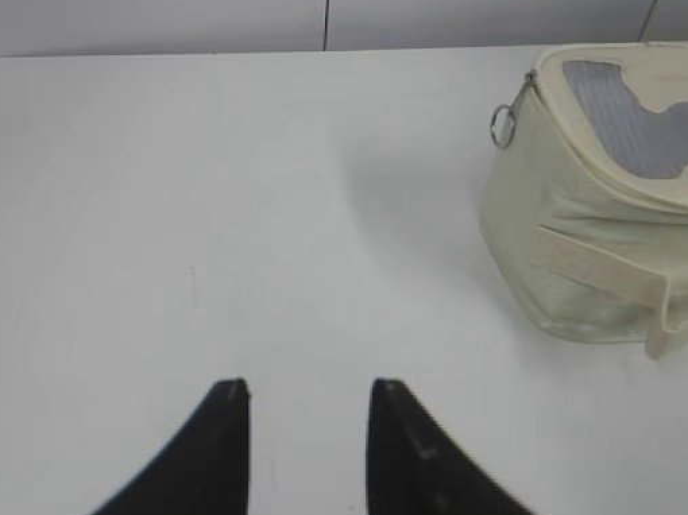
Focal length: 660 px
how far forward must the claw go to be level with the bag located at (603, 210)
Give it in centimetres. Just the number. 27.9
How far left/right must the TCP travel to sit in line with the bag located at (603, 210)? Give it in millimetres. right 180
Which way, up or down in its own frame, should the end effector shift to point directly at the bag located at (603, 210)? down
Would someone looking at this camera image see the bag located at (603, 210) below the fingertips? no
